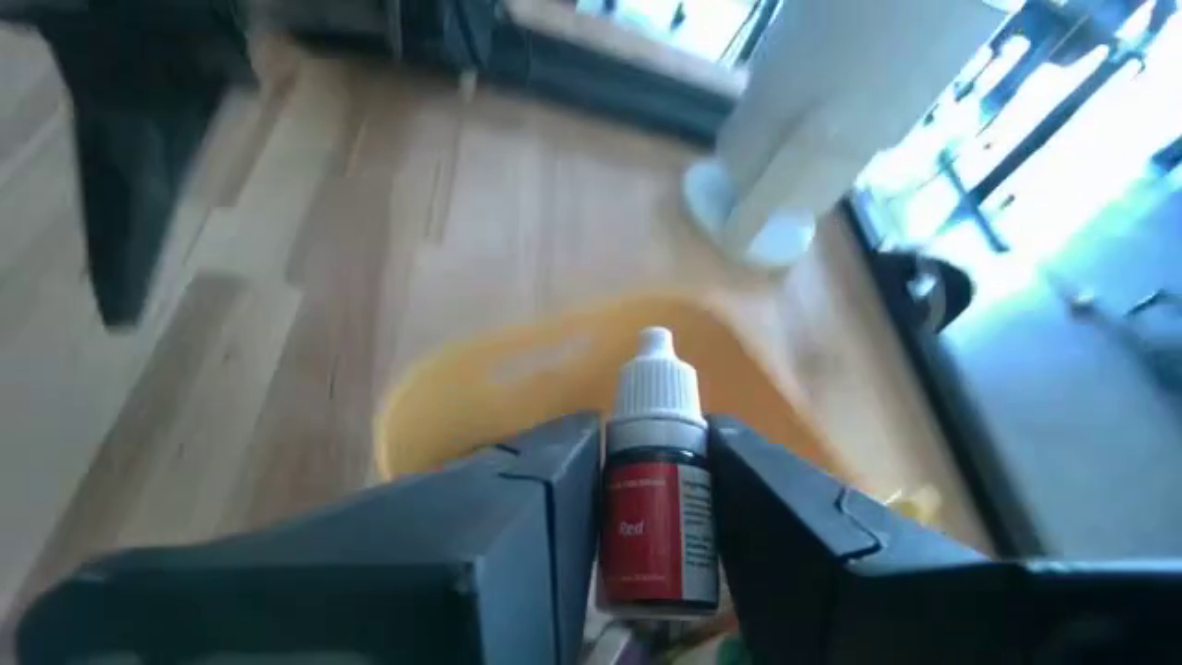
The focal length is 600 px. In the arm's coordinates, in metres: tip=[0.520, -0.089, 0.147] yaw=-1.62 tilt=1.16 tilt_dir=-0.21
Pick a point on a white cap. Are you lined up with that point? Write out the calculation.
White cap: at (654, 385)
Where the gripper would land if lowered straight down: (659, 435)
Error right in the picture ~ -0.006 m
Error up in the picture ~ 0.002 m
Picture right, in the arm's axes = (cos(yaw), sin(yaw)) = (cos(-1.62), sin(-1.62)) = (-0.049, -0.999)
Picture up, in the arm's axes = (-sin(yaw), cos(yaw)) = (0.999, -0.049)
Move = error right * picture right + error up * picture up = -0.006 * (-0.049, -0.999) + 0.002 * (0.999, -0.049) = (0.002, 0.006) m
Goal = tip + move = (0.520, -0.089) + (0.002, 0.006) = (0.522, -0.083) m
Distance to move = sqrt(0.002**2 + 0.006**2) = 0.006 m
Lined up (within 0.02 m)? 0.006 < 0.02, so yes
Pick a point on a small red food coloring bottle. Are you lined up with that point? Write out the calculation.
Small red food coloring bottle: at (654, 527)
Where the gripper would land if lowered straight down: (659, 435)
Error right in the picture ~ -0.006 m
Error up in the picture ~ -0.022 m
Picture right, in the arm's axes = (cos(yaw), sin(yaw)) = (cos(-1.62), sin(-1.62)) = (-0.049, -0.999)
Picture up, in the arm's axes = (-sin(yaw), cos(yaw)) = (0.999, -0.049)
Move = error right * picture right + error up * picture up = -0.006 * (-0.049, -0.999) + (-0.022) * (0.999, -0.049) = (-0.022, 0.007) m
Goal = tip + move = (0.520, -0.089) + (-0.022, 0.007) = (0.498, -0.082) m
Distance to move = sqrt((-0.022)**2 + 0.007**2) = 0.023 m
Lined up (within 0.02 m)? 0.023 >= 0.02, so no
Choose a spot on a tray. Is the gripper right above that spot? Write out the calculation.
Tray: at (462, 399)
Where the gripper would land if lowered straight down: (659, 435)
Error right in the picture ~ -0.031 m
Error up in the picture ~ 0.063 m
Picture right, in the arm's axes = (cos(yaw), sin(yaw)) = (cos(-1.62), sin(-1.62)) = (-0.049, -0.999)
Picture up, in the arm's axes = (-sin(yaw), cos(yaw)) = (0.999, -0.049)
Move = error right * picture right + error up * picture up = -0.031 * (-0.049, -0.999) + 0.063 * (0.999, -0.049) = (0.064, 0.028) m
Goal = tip + move = (0.520, -0.089) + (0.064, 0.028) = (0.584, -0.061) m
Distance to move = sqrt(0.064**2 + 0.028**2) = 0.070 m
Lined up (within 0.02 m)? 0.070 >= 0.02, so no
